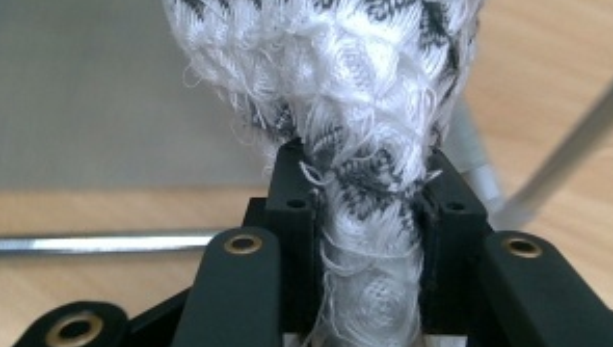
Could you estimate how far point (x=296, y=321) is from the camera? Tell me briefly.

The photo places point (x=296, y=321) at a depth of 8.2 centimetres.

Distance of point (x=71, y=248) from the lens? Tell me briefly.

Point (x=71, y=248) sits 17.2 centimetres from the camera.

Estimate the distance from the camera to point (x=100, y=277). Answer in a sentence.

From where the picture was taken, point (x=100, y=277) is about 16.7 centimetres away.

Distance of point (x=543, y=109) from the lens? Tell me briefly.

The photo places point (x=543, y=109) at a depth of 23.6 centimetres.

what depth is point (x=497, y=283) at
Answer in a sentence.

From where the picture was taken, point (x=497, y=283) is about 6.5 centimetres away.

Estimate the distance from the camera to point (x=576, y=237). Tell me briefly.

Point (x=576, y=237) appears at a camera distance of 19.2 centimetres.

What depth does the camera see point (x=15, y=275) at? Tell me briefly.

The camera sees point (x=15, y=275) at a depth of 16.5 centimetres.

